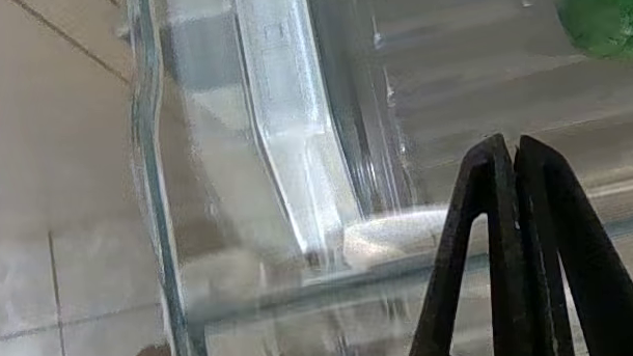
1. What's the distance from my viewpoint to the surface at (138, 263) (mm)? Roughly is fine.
1130 mm
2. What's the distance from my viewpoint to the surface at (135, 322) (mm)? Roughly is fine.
1123 mm
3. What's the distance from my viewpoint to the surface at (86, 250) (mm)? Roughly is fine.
1159 mm
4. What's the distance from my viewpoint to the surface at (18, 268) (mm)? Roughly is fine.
1188 mm
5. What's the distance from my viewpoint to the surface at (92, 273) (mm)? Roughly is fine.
1152 mm
